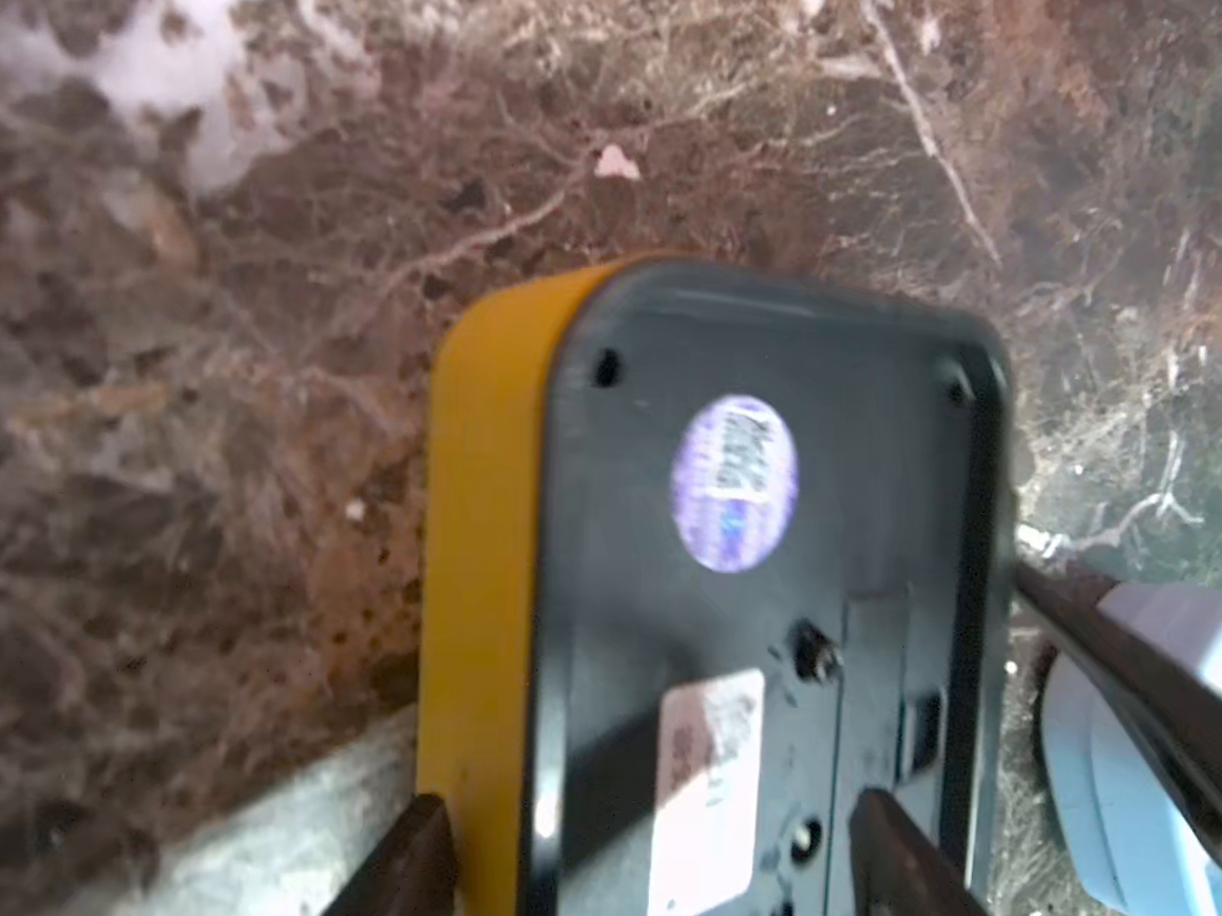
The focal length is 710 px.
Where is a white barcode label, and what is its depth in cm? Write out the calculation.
Pixel: (711, 716)
Edges: (699, 914), (714, 679)
Size in the image = √((714 − 699)² + (914 − 679)²) = 235 px
Real size ≈ 3.2 cm
Depth = focal length × real size ÷ size in the image = 710 × 3.2 ÷ 235 = 9.7 cm
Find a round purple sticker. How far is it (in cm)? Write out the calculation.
Pixel: (732, 464)
Edges: (734, 395), (734, 572)
Size in the image = 572 − 395 = 177 px
Real size ≈ 2.4 cm
Depth = focal length × real size ÷ size in the image = 710 × 2.4 ÷ 177 = 9.6 cm
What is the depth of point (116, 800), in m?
0.092
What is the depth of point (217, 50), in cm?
9.2
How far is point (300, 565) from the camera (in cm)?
10.3
